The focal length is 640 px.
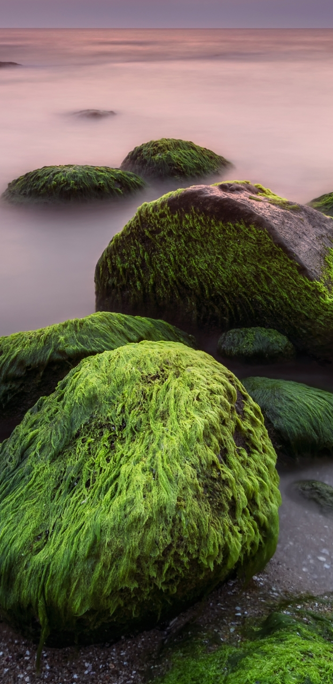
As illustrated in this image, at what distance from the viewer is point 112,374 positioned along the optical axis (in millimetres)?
3269

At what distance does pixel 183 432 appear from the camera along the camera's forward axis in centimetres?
284

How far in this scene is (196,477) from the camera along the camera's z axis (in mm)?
2685

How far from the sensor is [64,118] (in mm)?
15950

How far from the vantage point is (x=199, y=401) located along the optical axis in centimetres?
304

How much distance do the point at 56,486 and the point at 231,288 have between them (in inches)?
92.8

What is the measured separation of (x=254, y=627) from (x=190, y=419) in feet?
2.68

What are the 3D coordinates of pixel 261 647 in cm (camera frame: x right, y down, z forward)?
(32, 102, 236)

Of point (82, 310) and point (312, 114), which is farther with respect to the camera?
point (312, 114)

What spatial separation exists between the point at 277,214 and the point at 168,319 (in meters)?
1.16

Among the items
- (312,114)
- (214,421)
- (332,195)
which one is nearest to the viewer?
(214,421)

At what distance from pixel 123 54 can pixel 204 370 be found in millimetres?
40265

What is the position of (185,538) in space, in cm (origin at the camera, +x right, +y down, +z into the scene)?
(7, 71, 250)

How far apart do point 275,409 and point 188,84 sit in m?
22.3

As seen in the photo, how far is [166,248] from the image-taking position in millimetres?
4912

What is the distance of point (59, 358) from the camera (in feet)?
13.0

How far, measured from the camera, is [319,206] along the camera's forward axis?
26.4 ft

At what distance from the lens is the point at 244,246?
463 cm

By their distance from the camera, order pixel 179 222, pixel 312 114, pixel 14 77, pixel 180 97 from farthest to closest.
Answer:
1. pixel 14 77
2. pixel 180 97
3. pixel 312 114
4. pixel 179 222

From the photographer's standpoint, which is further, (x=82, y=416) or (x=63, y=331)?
(x=63, y=331)

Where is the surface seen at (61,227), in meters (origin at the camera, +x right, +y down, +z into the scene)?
(-1.33, -1.46, 8.01)

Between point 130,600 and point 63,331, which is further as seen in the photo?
point 63,331

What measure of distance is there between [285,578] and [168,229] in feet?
9.08
